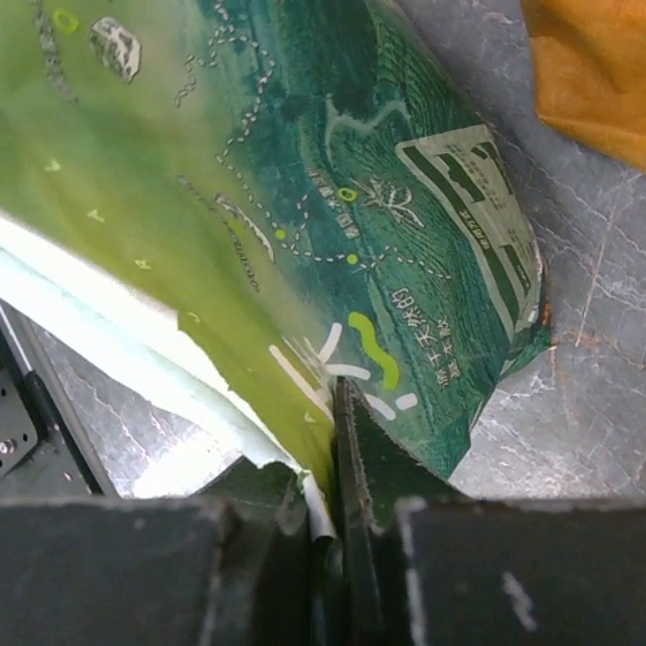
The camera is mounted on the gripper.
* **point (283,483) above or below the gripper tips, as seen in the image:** below
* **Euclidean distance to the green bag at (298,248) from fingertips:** 3.8 cm
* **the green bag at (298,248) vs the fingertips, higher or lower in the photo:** higher
